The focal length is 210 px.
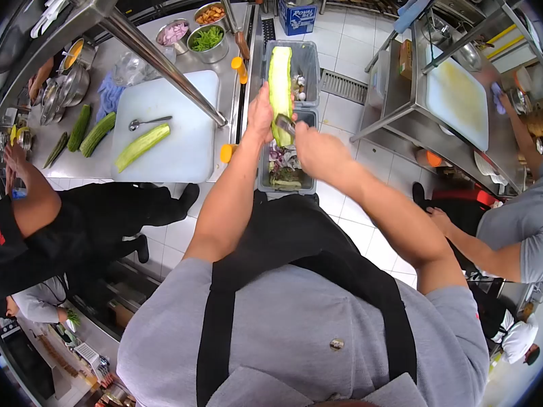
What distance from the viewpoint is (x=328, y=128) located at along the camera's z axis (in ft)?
4.428

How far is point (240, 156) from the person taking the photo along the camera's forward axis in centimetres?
39.2

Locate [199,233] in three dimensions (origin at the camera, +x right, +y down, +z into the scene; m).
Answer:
(-0.123, 0.052, 0.343)

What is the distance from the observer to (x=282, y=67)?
37.1cm

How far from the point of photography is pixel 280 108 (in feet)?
1.317

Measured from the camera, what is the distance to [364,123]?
1241mm

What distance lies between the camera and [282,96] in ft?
1.289

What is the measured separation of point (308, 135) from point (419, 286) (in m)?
0.310

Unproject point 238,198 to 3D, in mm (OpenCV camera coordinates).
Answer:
(-60, -8, 380)

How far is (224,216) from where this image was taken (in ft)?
1.188

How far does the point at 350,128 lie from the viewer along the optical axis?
4.277 ft

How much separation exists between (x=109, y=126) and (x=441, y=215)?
1270mm

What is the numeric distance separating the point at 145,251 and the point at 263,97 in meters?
1.611

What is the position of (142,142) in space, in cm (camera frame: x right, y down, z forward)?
(-39.1, -17.9, 52.1)

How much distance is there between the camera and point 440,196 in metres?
1.261
